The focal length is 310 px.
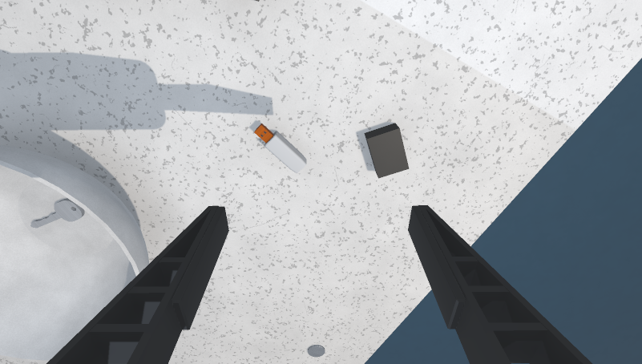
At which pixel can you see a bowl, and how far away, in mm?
(50, 258), 281 mm

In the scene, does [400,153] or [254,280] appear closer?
[400,153]

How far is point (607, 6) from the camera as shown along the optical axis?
20.7 centimetres

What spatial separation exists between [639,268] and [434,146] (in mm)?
1792

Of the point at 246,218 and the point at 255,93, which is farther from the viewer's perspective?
the point at 246,218

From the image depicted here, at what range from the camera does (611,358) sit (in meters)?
1.688

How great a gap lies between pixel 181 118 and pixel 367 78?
0.461ft

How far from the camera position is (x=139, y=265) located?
0.211 metres

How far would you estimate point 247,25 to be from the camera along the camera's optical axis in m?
0.205

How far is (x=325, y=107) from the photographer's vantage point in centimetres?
23.2

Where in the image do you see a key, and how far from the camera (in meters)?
(62,212), 0.258 meters

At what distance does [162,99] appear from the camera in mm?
226

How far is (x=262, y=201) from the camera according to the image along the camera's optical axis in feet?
0.878

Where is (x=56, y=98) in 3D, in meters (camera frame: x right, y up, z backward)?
(-0.190, 0.060, -0.223)

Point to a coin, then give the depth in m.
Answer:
[316, 350], 0.360 m

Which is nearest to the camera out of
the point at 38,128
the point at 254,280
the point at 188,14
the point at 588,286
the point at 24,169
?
the point at 24,169

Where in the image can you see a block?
[387, 150]

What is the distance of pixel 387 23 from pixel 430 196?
142 millimetres

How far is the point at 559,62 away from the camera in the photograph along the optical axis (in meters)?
0.222

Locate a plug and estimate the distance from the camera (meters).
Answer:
(281, 148), 0.232 meters

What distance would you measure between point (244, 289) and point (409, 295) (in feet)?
0.560

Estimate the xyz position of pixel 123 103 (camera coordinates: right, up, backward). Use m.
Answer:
(-0.144, 0.057, -0.226)
